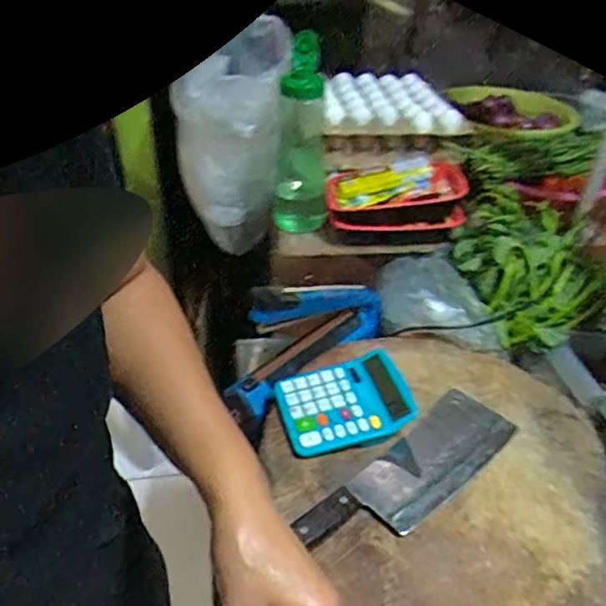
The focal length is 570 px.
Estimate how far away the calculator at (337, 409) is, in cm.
68.1
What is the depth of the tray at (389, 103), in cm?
108.0
